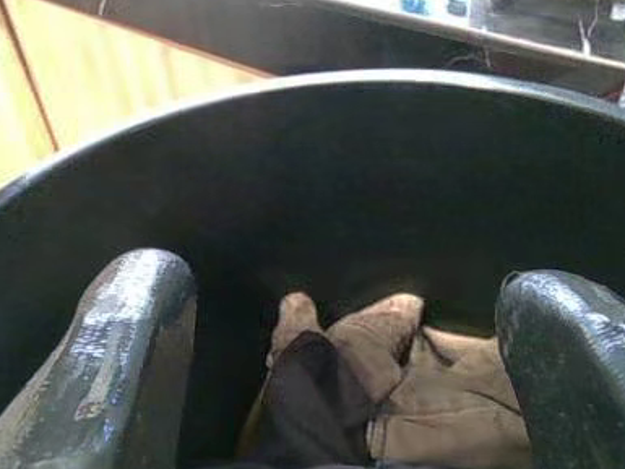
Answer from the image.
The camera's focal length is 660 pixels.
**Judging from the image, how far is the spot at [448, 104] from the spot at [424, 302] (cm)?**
12.4 cm

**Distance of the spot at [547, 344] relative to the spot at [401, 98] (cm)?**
22.8 cm

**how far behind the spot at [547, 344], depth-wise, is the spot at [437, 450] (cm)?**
22.7 cm

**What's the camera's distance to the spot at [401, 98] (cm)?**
30.1 cm

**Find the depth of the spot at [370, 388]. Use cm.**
34.0 cm

